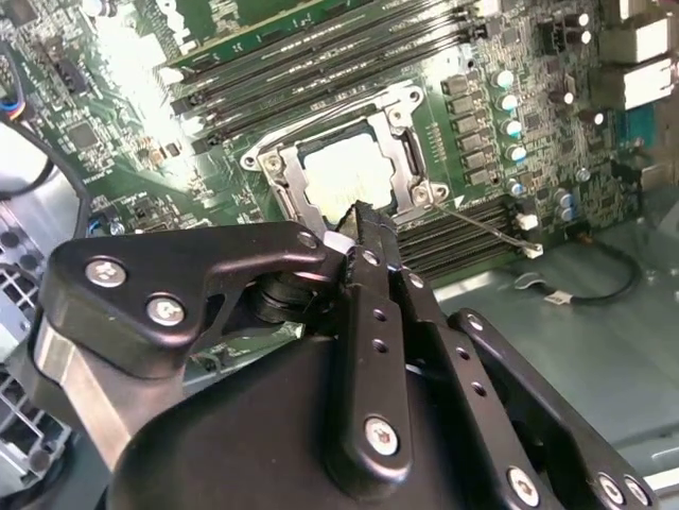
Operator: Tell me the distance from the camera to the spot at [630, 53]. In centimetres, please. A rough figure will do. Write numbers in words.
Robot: Nineteen centimetres.
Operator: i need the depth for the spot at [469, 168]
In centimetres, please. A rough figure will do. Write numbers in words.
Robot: Twenty-four centimetres.
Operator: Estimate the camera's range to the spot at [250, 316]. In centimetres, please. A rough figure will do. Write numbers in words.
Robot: Eleven centimetres.
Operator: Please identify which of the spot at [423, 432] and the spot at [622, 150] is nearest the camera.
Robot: The spot at [423, 432].
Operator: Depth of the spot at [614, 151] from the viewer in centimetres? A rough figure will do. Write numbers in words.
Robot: Twenty-four centimetres.
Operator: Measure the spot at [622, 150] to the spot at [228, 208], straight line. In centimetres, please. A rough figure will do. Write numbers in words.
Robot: Twenty-three centimetres.
